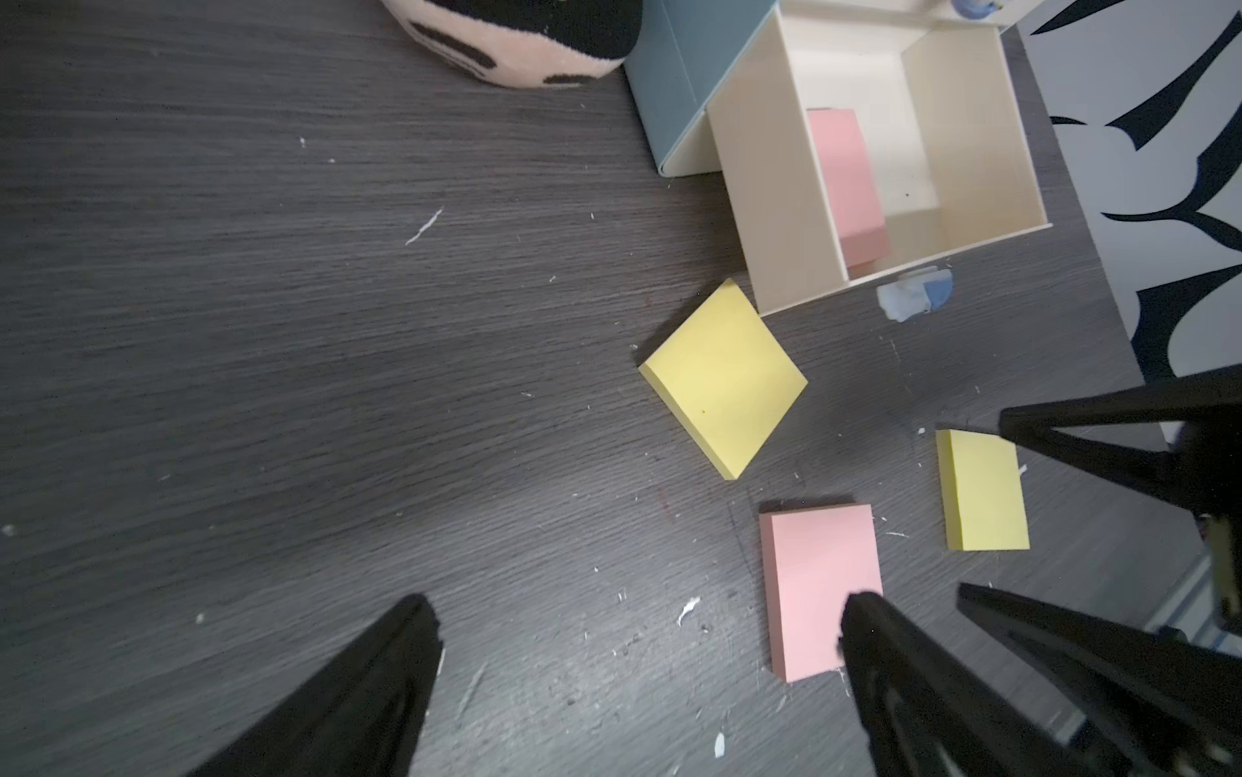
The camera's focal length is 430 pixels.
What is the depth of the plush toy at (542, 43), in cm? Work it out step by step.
Actual size: about 9.3 cm
Edge pixels: (422, 43), (634, 43)
Apparent size = 634 - 422 = 212 px
Distance = focal length * actual size / apparent size = 430 * 9.3 / 212 = 18.9 cm
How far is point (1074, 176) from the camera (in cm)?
54.9
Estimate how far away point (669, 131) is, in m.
0.233
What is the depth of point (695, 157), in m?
0.248
